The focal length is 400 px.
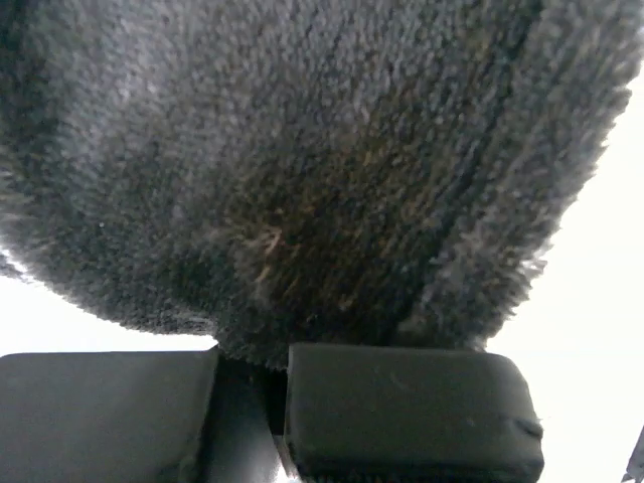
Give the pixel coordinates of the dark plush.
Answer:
[303, 171]

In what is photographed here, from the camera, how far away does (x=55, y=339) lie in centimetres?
18.2

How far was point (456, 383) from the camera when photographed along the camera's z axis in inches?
1.27

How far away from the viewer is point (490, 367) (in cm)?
3.4

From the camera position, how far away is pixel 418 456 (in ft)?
0.10

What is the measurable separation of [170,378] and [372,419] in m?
0.02

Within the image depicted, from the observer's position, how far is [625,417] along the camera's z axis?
1.030ft

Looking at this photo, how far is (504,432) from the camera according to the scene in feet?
0.10

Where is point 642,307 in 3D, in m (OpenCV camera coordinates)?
(0.218, 0.042, 0.266)

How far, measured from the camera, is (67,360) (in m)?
0.04

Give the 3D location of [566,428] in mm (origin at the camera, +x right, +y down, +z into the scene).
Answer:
(186, 139, 298)

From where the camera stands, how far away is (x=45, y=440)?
30 mm

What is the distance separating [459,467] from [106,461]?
0.083ft
